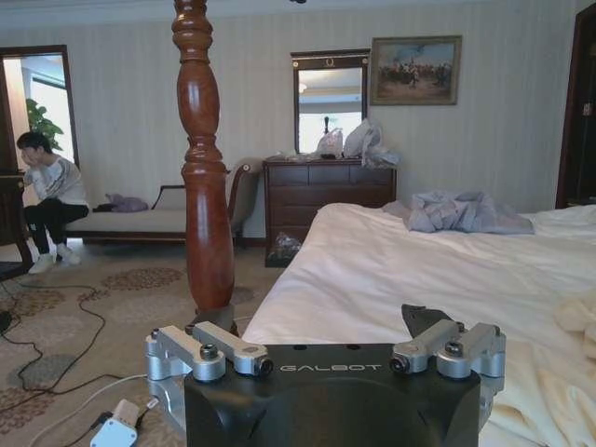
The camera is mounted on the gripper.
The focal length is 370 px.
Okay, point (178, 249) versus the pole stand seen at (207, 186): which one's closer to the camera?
Between point (178, 249) and the pole stand seen at (207, 186), the one more in the foreground is the pole stand seen at (207, 186).
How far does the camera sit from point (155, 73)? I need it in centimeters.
Point (155, 73) sits 373.6 cm from the camera.
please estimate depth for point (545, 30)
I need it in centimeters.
In camera coordinates, point (545, 30) has a depth of 329.6 cm.
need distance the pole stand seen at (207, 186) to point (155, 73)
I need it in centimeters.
The pole stand seen at (207, 186) and point (155, 73) are 362.2 cm apart.
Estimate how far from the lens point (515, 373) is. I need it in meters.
The camera is separated from point (515, 373) by 0.341 m.
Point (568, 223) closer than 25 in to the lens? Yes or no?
No.
